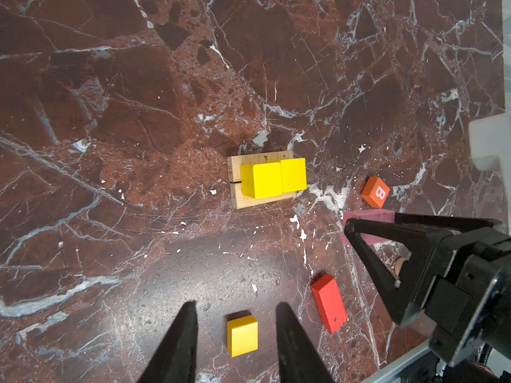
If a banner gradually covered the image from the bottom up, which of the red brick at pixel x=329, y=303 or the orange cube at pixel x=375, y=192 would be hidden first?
the red brick
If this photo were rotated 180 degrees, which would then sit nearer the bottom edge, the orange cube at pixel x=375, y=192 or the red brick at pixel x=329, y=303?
the orange cube
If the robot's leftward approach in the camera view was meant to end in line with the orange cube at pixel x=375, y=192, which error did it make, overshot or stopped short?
overshot
